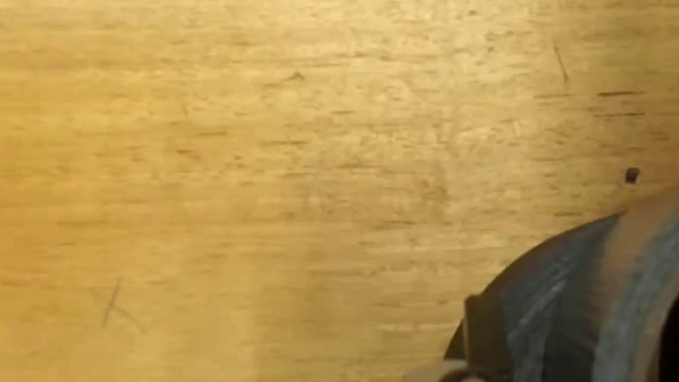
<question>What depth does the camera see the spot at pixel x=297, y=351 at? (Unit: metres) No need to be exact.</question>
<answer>0.22</answer>
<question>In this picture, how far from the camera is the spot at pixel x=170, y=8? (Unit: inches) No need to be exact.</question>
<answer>9</answer>
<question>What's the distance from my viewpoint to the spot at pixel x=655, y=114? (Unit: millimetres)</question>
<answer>220</answer>
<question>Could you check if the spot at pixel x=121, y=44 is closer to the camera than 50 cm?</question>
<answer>Yes</answer>
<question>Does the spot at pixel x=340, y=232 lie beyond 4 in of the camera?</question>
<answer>Yes</answer>
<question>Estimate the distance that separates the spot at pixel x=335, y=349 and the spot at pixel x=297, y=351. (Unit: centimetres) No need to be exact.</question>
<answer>1</answer>
